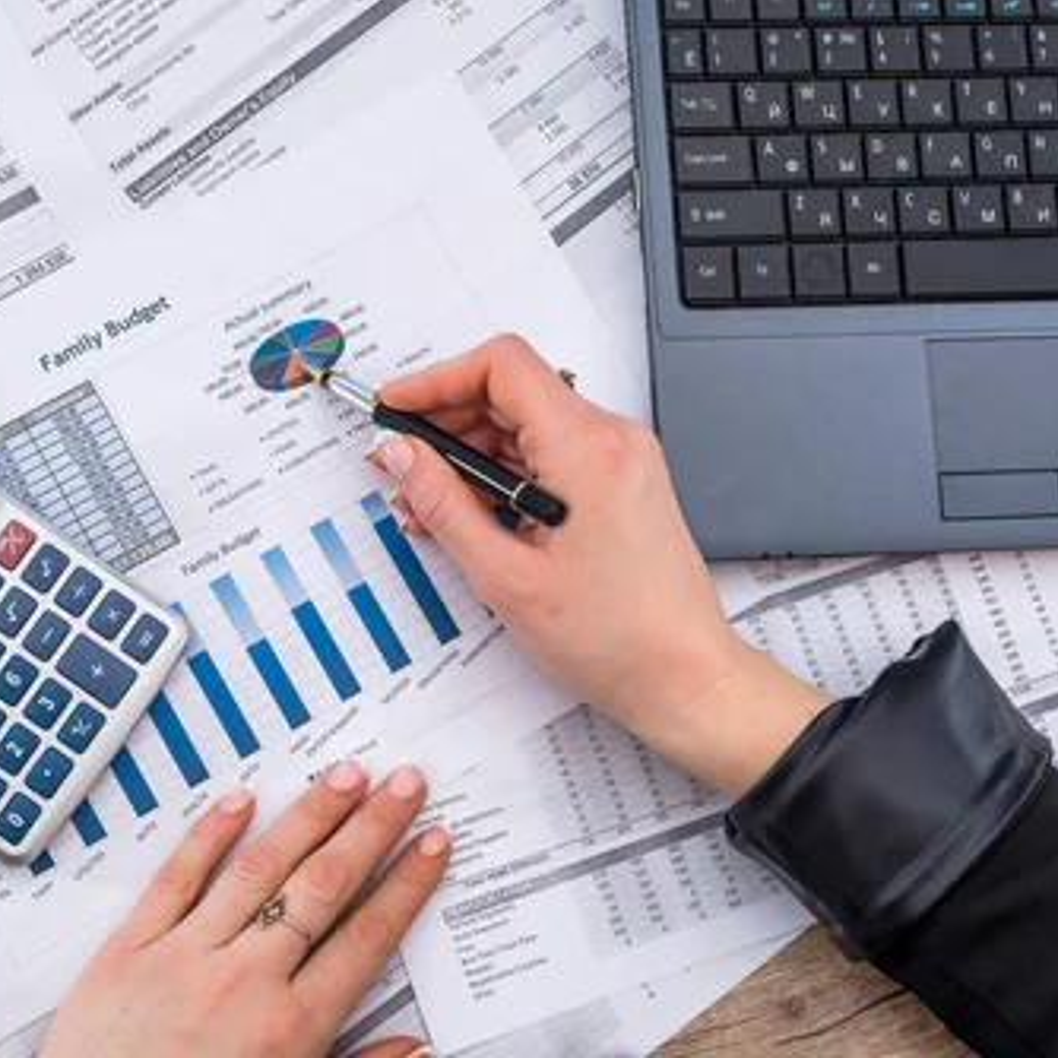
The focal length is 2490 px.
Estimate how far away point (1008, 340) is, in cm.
83.7
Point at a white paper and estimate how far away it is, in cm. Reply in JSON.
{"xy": [660, 841], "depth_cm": 84.7}
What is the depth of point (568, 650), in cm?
81.9
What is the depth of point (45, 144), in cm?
86.5
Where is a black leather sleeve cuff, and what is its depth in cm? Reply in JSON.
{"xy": [894, 793], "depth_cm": 80.0}
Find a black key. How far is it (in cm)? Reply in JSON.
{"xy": [1027, 270], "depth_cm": 83.6}
